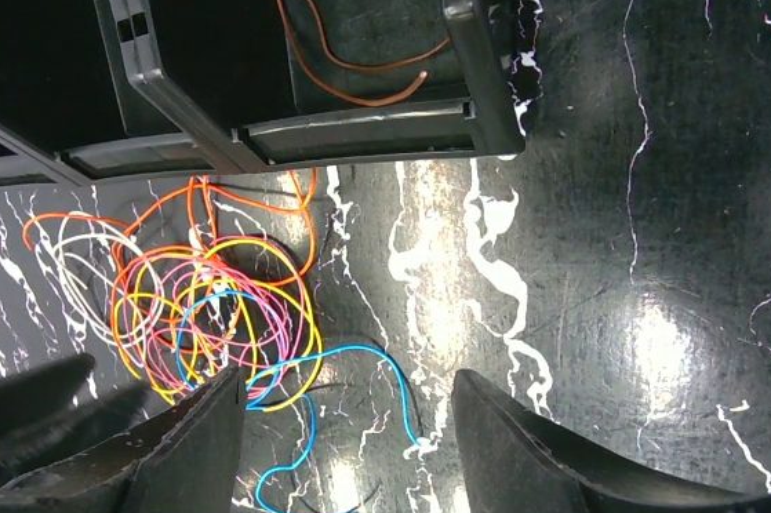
The black three-compartment tray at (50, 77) is at a depth of 0.272 m.
The side offset from the fingertips to the black three-compartment tray works out to 0.153 m left.
